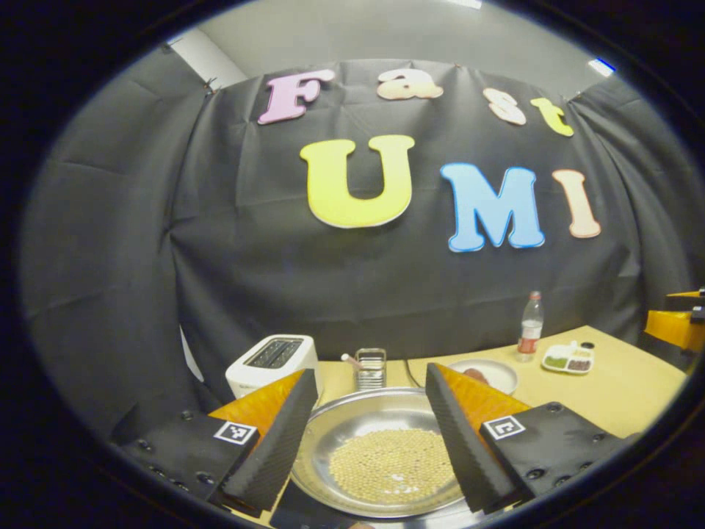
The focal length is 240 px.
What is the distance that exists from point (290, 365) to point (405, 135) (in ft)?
2.57

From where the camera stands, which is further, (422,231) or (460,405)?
(422,231)

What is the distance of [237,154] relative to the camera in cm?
66.7

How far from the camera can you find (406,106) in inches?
25.24

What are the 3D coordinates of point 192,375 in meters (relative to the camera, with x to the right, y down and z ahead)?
(-0.596, 0.454, 0.621)

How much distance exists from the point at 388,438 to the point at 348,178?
0.72 metres

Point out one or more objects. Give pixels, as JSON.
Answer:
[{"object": "black induction cooktop", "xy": [294, 510]}, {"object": "divided dish", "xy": [568, 360]}, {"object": "steel pot", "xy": [382, 463]}]

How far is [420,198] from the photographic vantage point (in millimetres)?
628

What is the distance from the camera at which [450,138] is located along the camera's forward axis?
62.6 cm

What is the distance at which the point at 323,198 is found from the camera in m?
0.65

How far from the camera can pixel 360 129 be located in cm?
65.4

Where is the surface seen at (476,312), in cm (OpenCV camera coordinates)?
(38.1, 16.7, 63.4)

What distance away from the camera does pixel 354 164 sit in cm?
65.6

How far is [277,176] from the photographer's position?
65.9cm

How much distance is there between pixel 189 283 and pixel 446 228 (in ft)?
2.76

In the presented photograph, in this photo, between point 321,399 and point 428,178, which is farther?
point 428,178

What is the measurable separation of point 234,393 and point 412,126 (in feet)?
3.09

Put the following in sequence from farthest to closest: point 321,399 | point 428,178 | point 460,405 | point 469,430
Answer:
1. point 428,178
2. point 321,399
3. point 460,405
4. point 469,430
